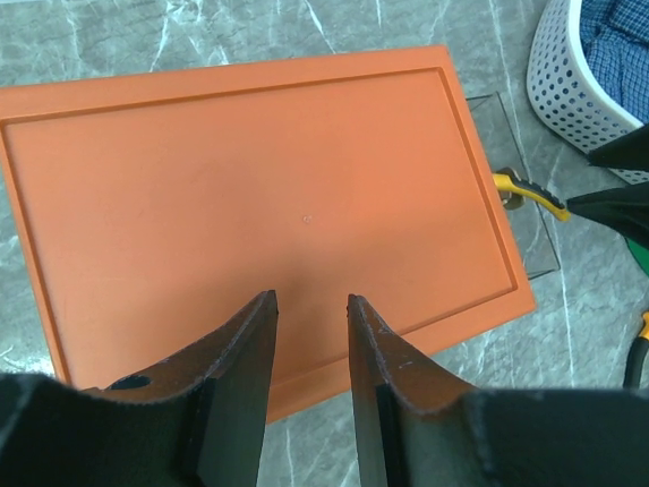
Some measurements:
(1) Is the orange box at (264,202) more than 10 inches from where the picture was taken?
Solution: Nope.
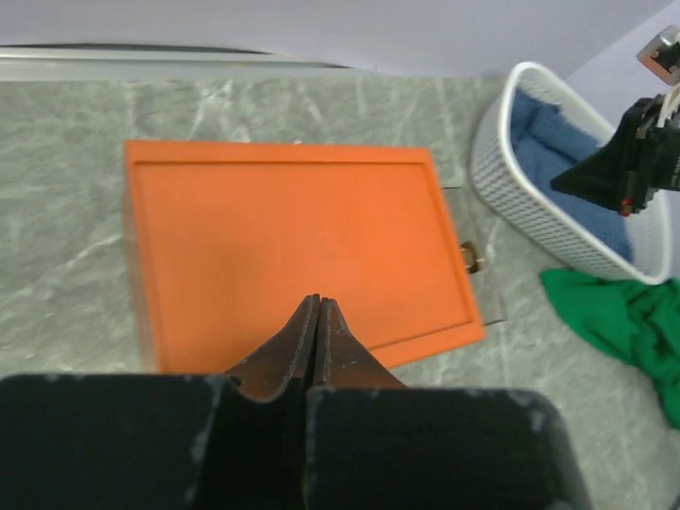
(2) Is the orange box at (299,233) more than 20 inches from where the picture was taken?
Solution: Nope.
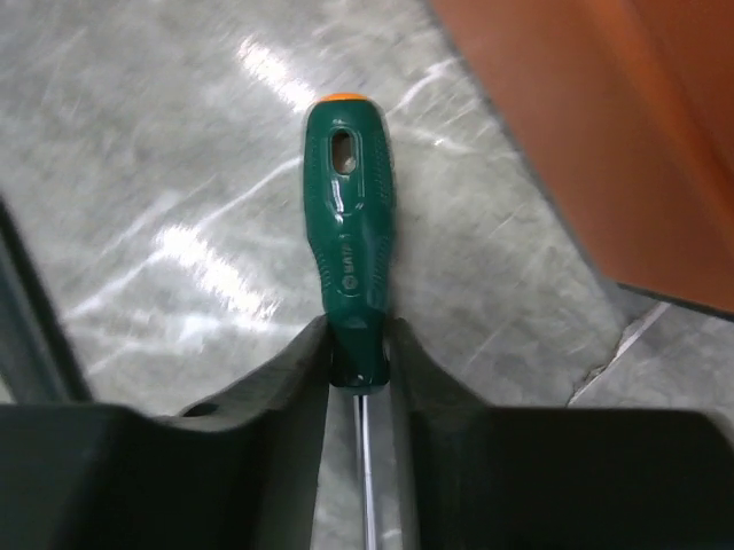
(3) Is pixel (129,194) more than 10 inches from where the picture was taken?
Solution: Nope.
